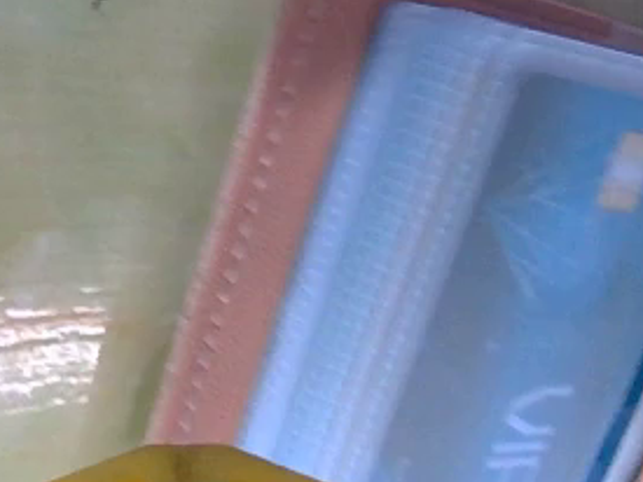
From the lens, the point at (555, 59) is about 0.11 metres away.
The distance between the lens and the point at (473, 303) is 0.12 metres.
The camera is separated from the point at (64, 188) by 0.10 metres.
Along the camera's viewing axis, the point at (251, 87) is 0.11 metres out.
